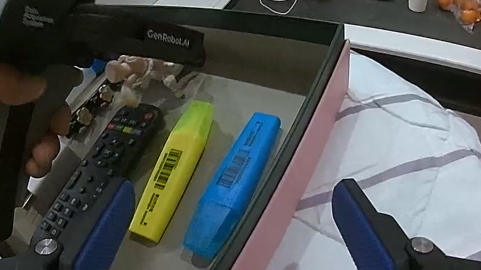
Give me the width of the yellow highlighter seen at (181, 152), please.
24 millimetres
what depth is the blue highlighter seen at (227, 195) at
171 millimetres
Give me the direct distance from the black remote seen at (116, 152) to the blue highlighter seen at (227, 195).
92 millimetres
